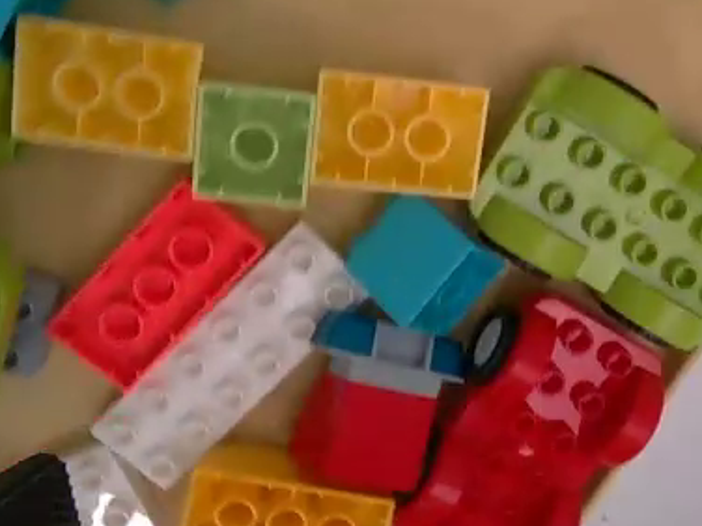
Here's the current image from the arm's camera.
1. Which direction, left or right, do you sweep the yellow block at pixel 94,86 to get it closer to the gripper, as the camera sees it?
right
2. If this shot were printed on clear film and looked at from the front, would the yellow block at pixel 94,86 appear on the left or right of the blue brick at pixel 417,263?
left
